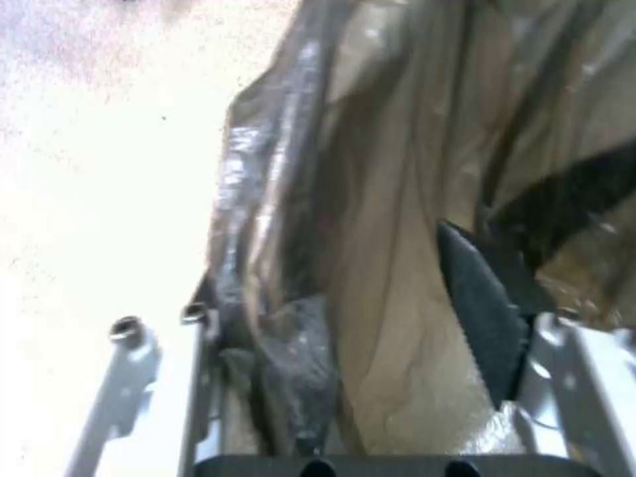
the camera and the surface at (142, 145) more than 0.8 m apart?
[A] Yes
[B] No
[B]
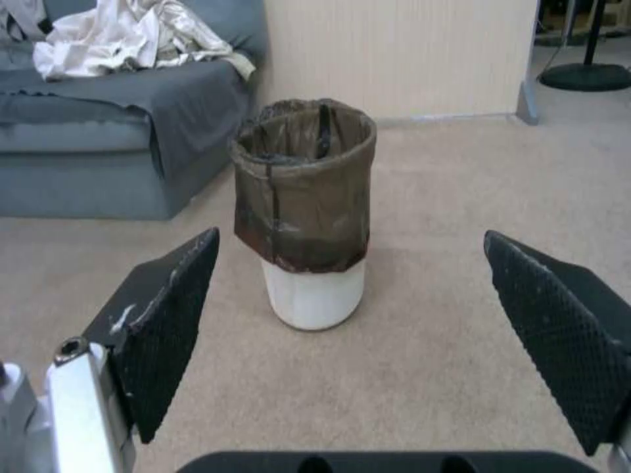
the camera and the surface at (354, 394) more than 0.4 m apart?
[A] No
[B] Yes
[B]
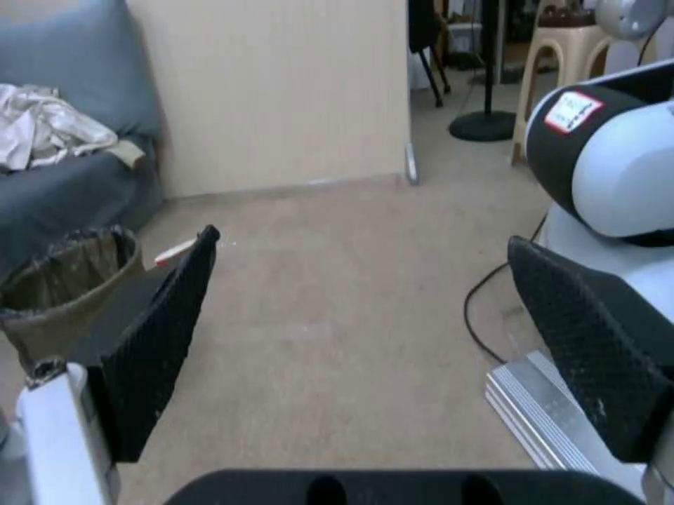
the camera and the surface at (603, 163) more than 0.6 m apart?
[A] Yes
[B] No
[B]
